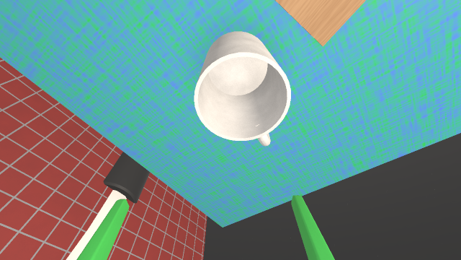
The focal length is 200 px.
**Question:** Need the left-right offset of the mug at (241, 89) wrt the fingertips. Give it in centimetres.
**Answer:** right 3.0 cm

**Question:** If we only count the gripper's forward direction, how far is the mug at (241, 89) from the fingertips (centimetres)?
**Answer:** 16.3 cm

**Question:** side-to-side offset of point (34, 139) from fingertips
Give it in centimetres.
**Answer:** left 25.0 cm

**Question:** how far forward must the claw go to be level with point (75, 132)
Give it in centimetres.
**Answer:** 19.8 cm

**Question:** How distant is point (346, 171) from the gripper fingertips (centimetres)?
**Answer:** 31.1 cm

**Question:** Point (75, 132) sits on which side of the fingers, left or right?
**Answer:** left

